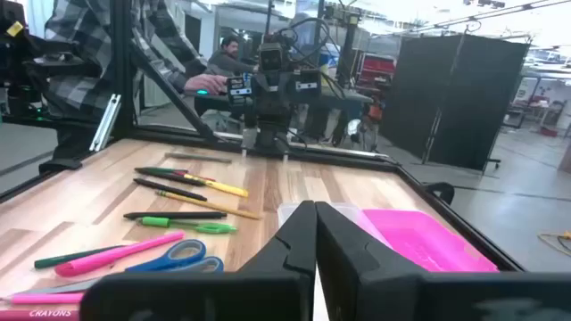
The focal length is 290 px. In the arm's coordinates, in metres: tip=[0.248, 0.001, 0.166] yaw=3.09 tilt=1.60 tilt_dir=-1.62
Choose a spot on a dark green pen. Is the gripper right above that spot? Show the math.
Dark green pen: at (48, 262)
Going straight down, the gripper lands: below the image
Error right in the image ~ -0.231 m
Error up in the image ~ 0.157 m
Image right, in the arm's axes = (cos(yaw), sin(yaw)) = (cos(3.09), sin(3.09)) = (-0.999, 0.052)
Image up, in the arm's axes = (-sin(yaw), cos(yaw)) = (-0.052, -0.999)
Move = error right * image right + error up * image up = -0.231 * (-0.999, 0.052) + 0.157 * (-0.052, -0.999) = (0.223, -0.169) m
New position = tip + move = (0.248, 0.001) + (0.223, -0.169) = (0.471, -0.168) m
Length of the move = sqrt(0.223**2 + (-0.169)**2) = 0.280 m
Lined up (within 0.02 m)? 0.280 >= 0.02, so no
